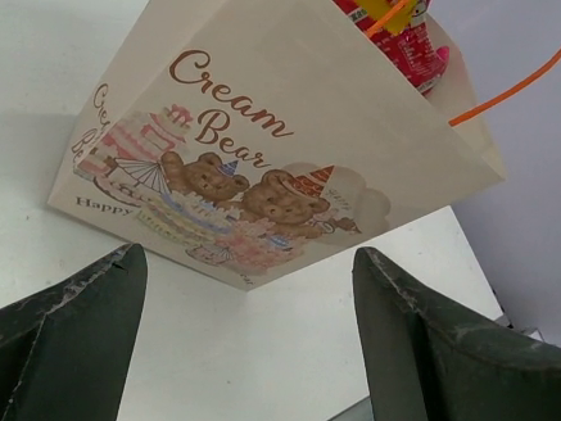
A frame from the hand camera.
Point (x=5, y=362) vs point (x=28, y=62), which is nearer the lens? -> point (x=5, y=362)
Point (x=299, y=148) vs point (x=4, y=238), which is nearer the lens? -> point (x=299, y=148)
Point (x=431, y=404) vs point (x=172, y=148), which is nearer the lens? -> point (x=431, y=404)
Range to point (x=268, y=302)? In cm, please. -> 51.0
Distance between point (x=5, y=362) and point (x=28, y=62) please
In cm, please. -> 45.1
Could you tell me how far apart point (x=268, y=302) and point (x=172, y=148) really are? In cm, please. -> 23.2
